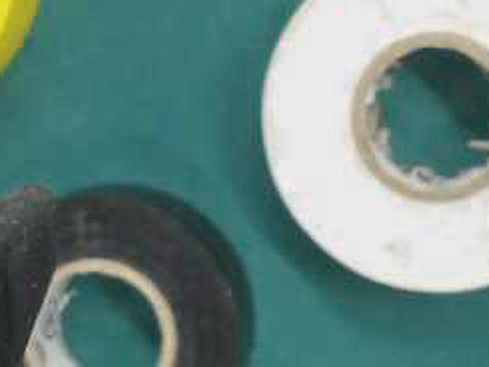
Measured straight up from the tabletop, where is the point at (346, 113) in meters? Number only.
0.019

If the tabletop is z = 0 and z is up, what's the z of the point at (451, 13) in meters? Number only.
0.019

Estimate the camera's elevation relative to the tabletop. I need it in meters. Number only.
0.291

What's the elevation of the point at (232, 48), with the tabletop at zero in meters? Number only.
0.000

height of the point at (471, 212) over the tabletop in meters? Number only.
0.019

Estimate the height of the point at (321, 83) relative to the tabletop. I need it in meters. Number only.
0.019

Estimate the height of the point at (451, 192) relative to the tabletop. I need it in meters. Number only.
0.019

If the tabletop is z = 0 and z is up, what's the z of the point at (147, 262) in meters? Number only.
0.018

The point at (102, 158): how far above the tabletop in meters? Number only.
0.000

